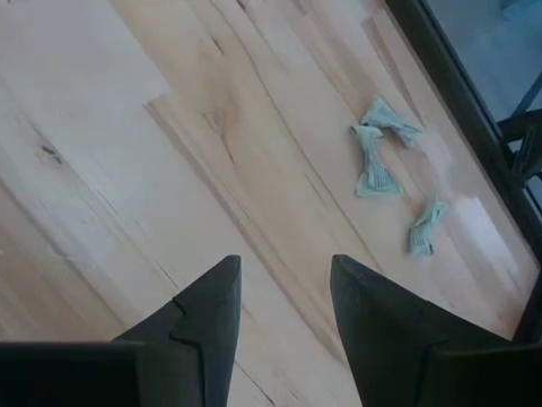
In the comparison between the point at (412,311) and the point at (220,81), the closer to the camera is the point at (412,311).
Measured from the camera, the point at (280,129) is 23.8 cm away.
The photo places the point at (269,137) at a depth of 23.2 cm.
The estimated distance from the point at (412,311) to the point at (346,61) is 25.0 cm.
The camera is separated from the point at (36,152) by 16.2 cm.
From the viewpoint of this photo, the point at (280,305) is 21.3 cm away.
